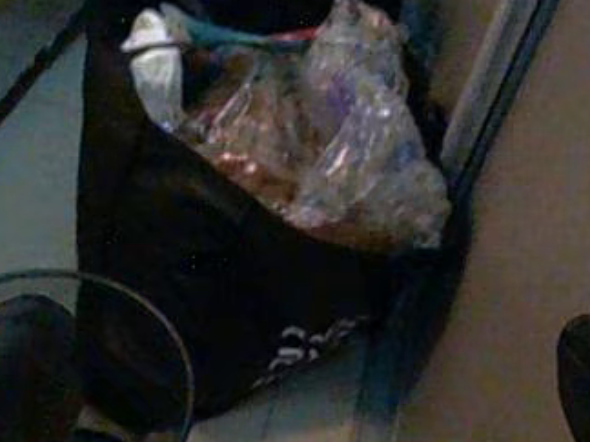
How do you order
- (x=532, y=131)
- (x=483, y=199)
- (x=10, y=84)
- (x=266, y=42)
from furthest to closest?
1. (x=10, y=84)
2. (x=266, y=42)
3. (x=483, y=199)
4. (x=532, y=131)

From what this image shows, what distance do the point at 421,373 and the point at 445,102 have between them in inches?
12.52

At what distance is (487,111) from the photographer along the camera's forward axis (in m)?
0.708

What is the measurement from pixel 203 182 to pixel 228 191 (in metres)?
0.025

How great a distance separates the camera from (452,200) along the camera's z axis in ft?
2.511

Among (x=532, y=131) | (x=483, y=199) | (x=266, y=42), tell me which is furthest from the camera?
(x=266, y=42)

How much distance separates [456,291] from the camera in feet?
2.285

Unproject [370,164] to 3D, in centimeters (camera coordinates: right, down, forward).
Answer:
(6.4, -4.7, 64.0)

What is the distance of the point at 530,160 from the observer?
1.848 ft

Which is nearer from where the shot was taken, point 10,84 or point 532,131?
point 532,131

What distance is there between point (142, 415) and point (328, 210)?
33.5cm

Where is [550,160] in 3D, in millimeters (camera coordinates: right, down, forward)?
(171, -40, 505)

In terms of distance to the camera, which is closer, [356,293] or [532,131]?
[532,131]

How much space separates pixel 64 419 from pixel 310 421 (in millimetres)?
799

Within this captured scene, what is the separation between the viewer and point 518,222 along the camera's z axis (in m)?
0.550

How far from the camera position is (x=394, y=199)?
0.649m

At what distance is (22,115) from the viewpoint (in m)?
1.108

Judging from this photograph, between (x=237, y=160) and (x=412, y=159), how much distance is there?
6.10 inches

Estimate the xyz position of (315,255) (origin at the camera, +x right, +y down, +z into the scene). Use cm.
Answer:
(1.8, 3.2, 65.7)

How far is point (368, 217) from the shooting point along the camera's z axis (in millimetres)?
650

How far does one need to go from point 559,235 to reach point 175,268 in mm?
381

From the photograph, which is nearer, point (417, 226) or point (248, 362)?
point (417, 226)

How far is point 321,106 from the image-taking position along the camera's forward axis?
697 millimetres
